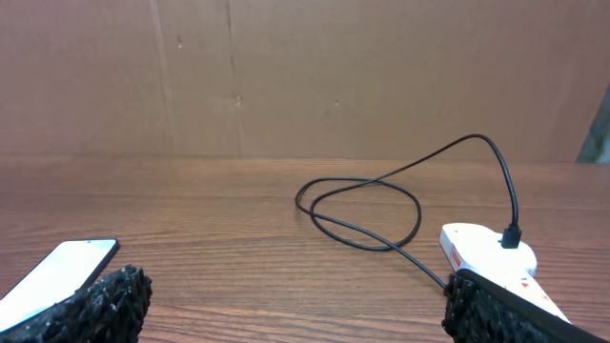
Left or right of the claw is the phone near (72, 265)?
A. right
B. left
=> B.
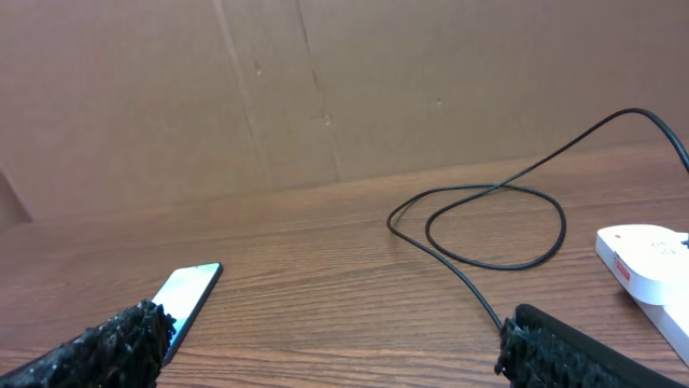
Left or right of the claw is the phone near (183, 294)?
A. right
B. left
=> B.
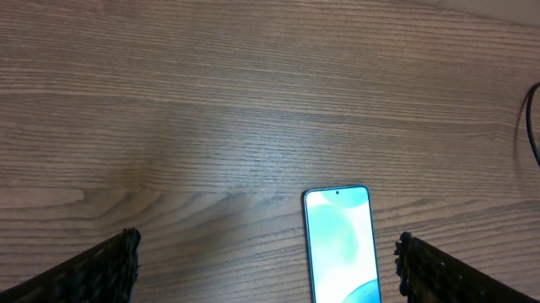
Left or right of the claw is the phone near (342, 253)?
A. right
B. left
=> A.
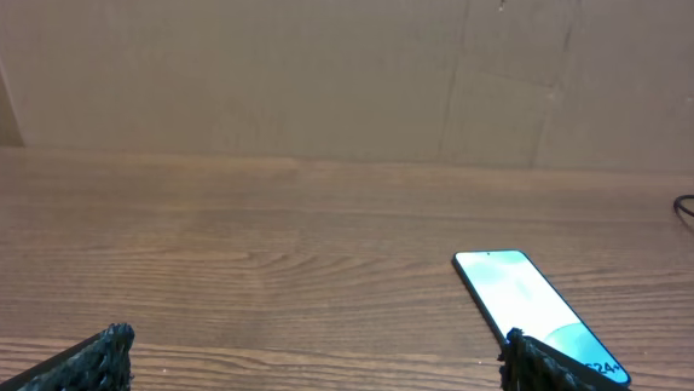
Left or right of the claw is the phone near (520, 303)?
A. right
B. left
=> A.
